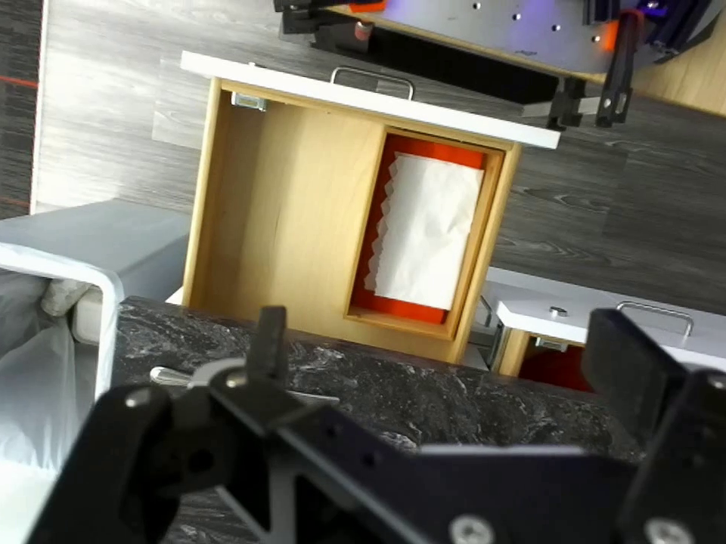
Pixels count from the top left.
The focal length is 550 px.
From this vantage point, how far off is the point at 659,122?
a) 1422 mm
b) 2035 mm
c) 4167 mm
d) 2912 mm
a
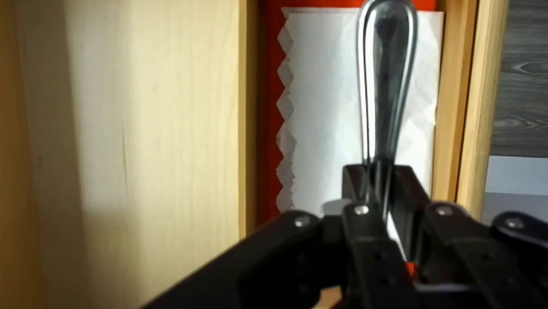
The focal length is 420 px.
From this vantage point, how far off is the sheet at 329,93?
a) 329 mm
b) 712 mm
a
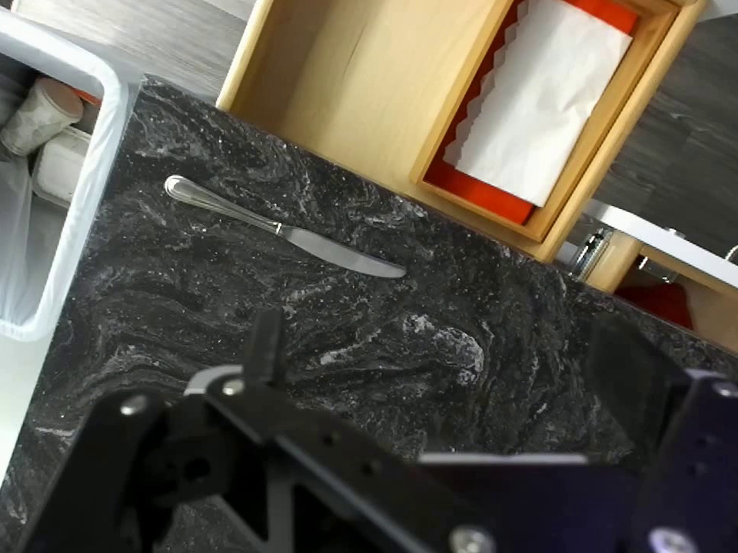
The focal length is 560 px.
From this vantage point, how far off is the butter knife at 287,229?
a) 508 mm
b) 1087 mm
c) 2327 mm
a
